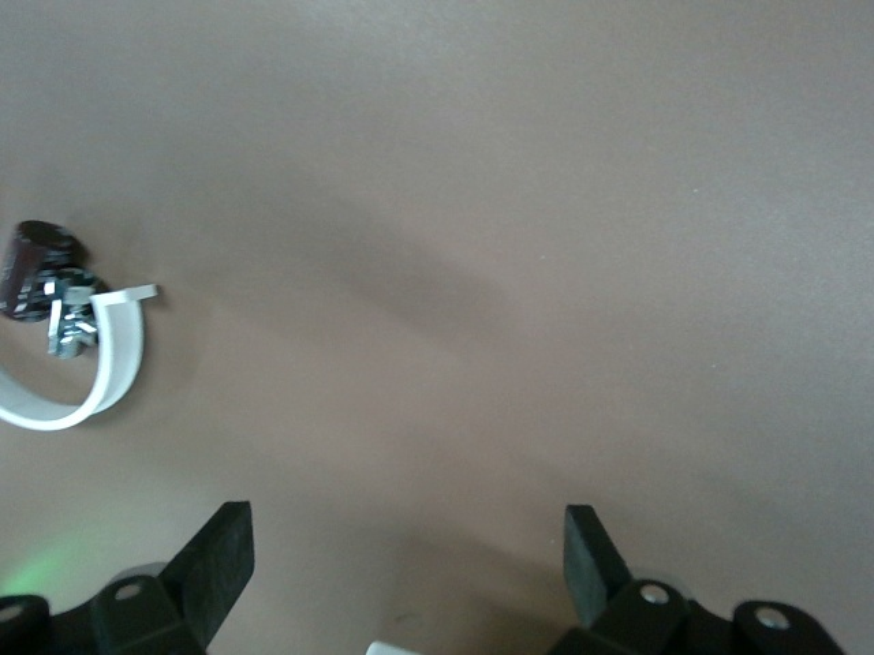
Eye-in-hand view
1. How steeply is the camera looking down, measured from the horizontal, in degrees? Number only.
68
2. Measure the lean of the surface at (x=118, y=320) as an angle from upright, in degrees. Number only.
17
